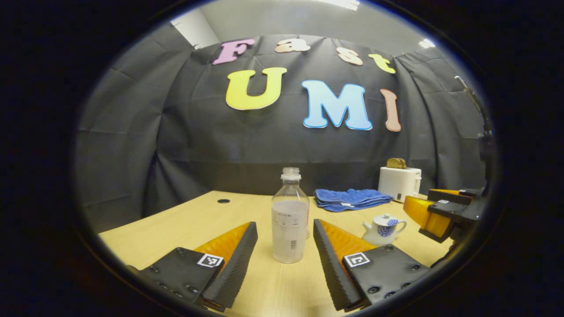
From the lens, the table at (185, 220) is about 33.7 cm away.
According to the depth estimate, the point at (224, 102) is 66.4 cm from the camera.
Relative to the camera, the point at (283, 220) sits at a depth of 19.8 cm.
